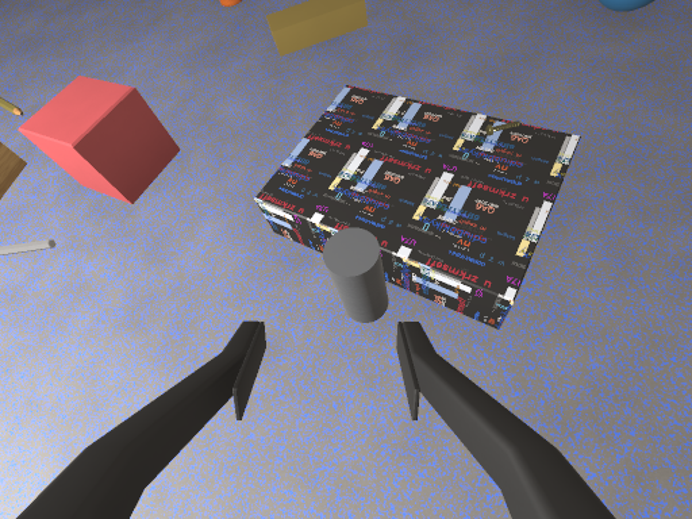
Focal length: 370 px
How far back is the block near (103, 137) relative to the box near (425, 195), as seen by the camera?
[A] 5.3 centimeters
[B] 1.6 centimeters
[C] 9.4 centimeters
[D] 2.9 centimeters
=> [A]
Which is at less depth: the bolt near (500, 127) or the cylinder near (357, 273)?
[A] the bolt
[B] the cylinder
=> [B]
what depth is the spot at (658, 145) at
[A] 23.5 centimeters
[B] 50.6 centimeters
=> [A]
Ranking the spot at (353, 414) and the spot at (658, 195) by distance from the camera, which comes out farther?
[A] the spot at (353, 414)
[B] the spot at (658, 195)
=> [B]
